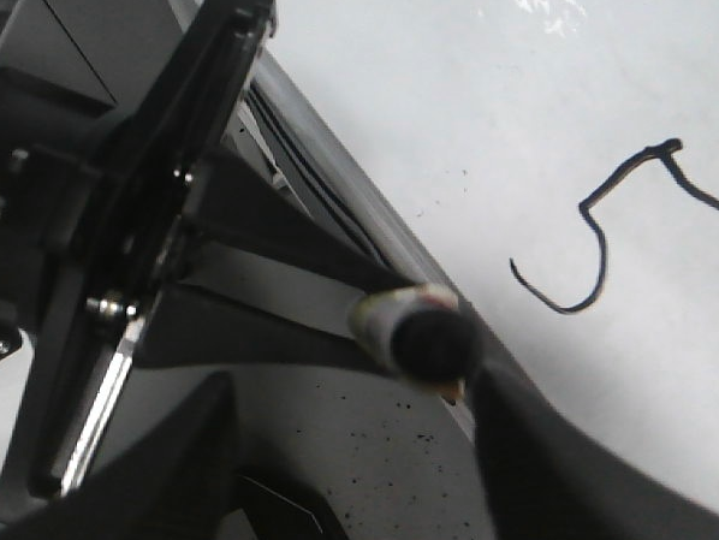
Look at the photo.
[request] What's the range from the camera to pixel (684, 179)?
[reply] 206 millimeters.
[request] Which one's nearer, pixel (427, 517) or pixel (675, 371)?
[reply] Pixel (675, 371).
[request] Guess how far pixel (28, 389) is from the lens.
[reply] 147 millimeters.
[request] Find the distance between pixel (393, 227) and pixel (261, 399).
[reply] 995 millimeters.
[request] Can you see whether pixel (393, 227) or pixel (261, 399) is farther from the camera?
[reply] Pixel (261, 399).
